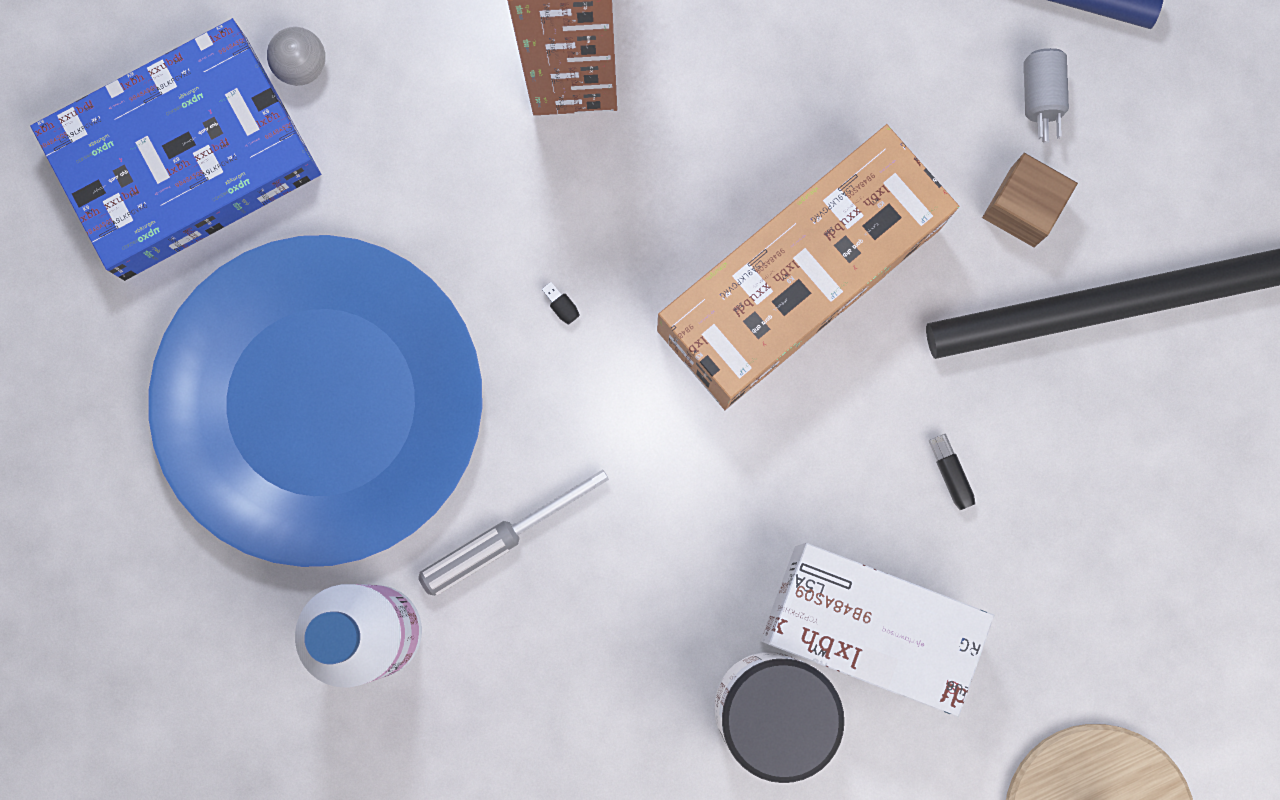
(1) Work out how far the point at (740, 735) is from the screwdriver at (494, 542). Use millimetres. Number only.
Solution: 216
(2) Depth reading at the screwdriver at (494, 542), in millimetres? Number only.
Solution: 1061
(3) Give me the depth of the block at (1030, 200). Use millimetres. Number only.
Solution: 1066
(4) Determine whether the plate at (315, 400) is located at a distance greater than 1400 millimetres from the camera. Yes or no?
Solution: No.
